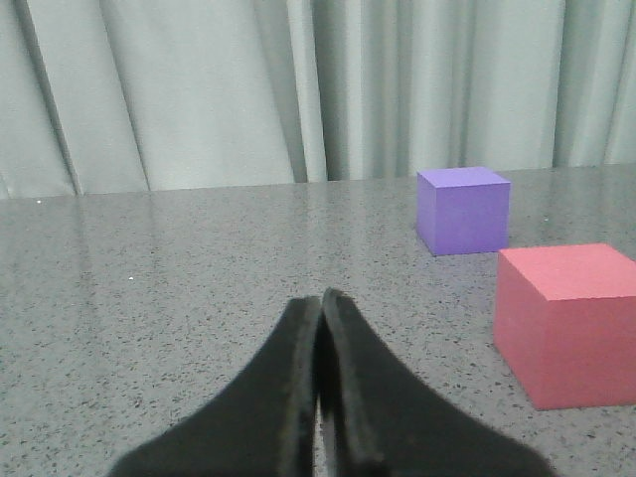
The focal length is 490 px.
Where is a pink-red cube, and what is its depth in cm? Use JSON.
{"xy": [571, 323], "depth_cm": 21.8}
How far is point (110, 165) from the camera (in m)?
0.645
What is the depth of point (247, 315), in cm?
33.2
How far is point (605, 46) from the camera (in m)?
0.608
